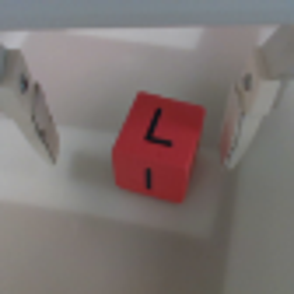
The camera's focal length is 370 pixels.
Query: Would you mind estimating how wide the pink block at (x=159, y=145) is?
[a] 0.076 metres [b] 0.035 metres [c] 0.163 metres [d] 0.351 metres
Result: [b] 0.035 metres
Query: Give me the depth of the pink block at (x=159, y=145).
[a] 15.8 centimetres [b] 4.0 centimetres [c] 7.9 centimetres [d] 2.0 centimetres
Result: [a] 15.8 centimetres
